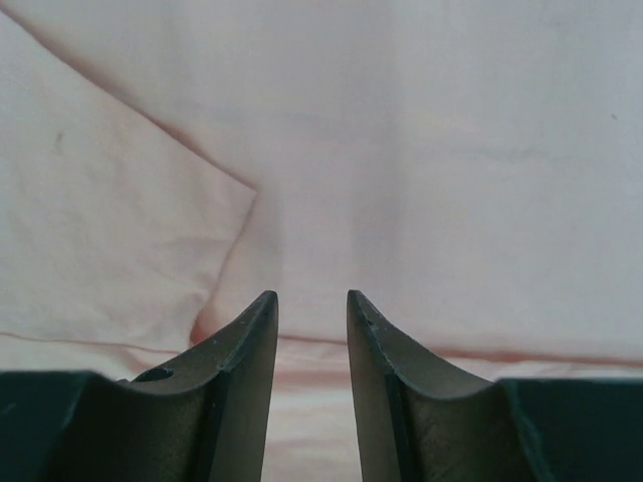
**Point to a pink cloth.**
x=422, y=162

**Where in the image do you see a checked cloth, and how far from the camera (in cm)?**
This photo doesn't show any checked cloth.

